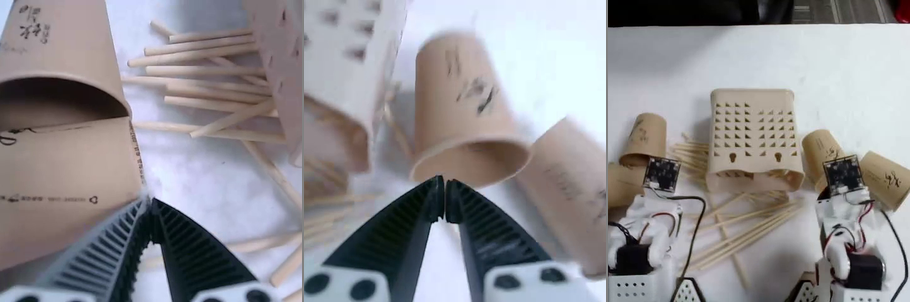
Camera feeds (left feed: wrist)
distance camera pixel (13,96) ~16.0cm
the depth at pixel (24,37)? ~13.5cm
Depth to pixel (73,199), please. ~11.5cm
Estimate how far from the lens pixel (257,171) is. ~15.9cm
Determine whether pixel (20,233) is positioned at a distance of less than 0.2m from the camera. Yes
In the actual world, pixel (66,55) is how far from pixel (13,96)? ~5.0cm
